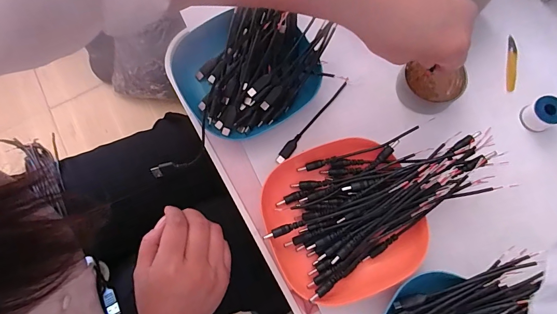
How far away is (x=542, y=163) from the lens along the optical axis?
13.81 inches

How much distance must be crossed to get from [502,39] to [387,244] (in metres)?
0.268

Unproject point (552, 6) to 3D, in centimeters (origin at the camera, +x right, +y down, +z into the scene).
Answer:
(31.4, -17.2, 39.8)

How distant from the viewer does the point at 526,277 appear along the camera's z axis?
11.10 inches

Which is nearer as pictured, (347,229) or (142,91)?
(347,229)

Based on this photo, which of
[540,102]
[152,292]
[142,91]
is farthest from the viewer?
[142,91]

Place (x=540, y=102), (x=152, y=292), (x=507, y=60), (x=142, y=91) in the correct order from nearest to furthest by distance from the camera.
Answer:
(x=152, y=292) < (x=540, y=102) < (x=507, y=60) < (x=142, y=91)

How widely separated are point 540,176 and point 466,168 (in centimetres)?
11.5

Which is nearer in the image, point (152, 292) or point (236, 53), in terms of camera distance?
point (152, 292)

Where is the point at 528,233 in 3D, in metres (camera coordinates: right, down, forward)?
(0.241, 0.074, 0.333)

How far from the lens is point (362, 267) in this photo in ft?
1.063

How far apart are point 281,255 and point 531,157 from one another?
0.274 metres

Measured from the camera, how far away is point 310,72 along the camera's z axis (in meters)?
0.359

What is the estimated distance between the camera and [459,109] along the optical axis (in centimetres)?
37.1

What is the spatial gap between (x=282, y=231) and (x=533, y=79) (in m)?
0.322

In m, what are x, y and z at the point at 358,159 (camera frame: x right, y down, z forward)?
(0.078, 0.003, 0.339)

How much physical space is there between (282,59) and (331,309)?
25.1 centimetres

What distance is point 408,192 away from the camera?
30.9cm

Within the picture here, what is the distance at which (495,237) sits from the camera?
1.116ft

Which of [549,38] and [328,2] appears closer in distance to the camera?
[328,2]

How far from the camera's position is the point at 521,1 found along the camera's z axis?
400 millimetres

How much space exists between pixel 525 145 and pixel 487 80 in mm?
79

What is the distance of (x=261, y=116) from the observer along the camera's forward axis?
1.188 ft
